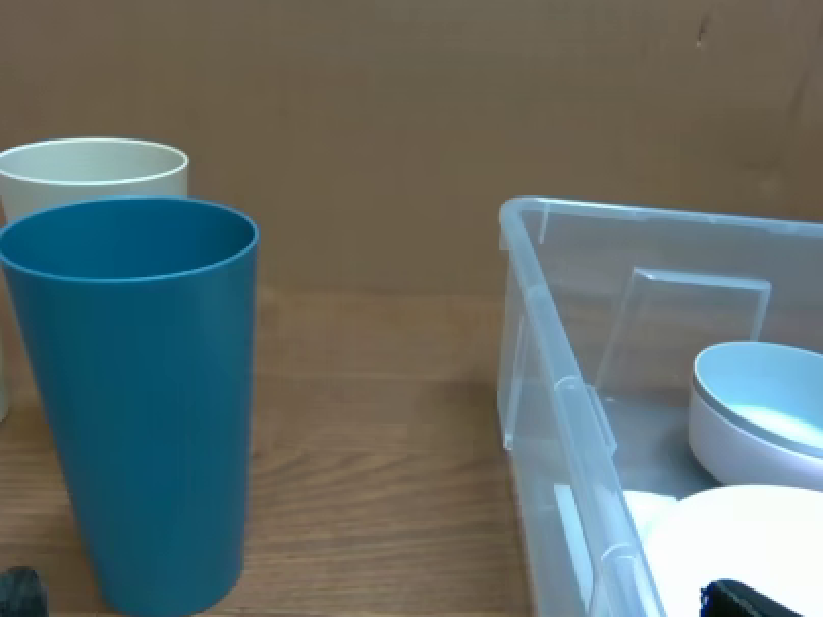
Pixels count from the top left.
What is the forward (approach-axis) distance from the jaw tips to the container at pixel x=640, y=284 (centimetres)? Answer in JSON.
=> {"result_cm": 33.9}
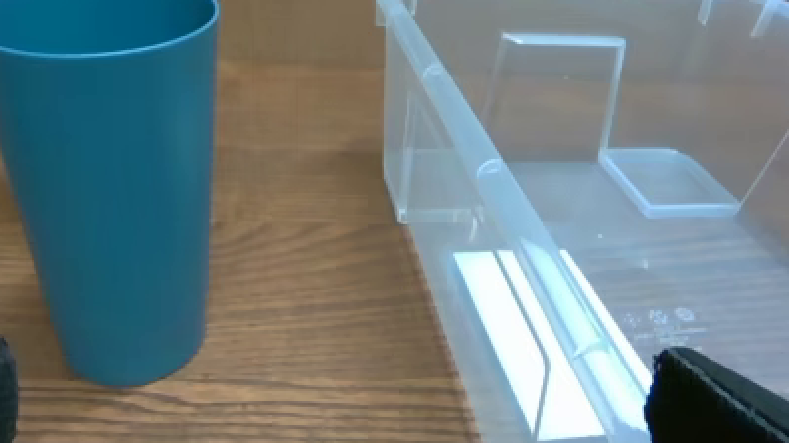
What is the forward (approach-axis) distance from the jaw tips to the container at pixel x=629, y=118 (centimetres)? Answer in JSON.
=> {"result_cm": 34.6}
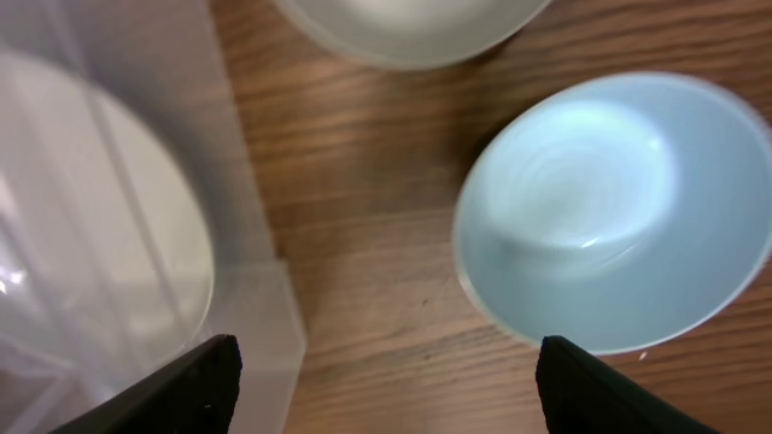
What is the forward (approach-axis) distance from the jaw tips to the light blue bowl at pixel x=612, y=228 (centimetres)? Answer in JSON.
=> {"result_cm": 10.6}
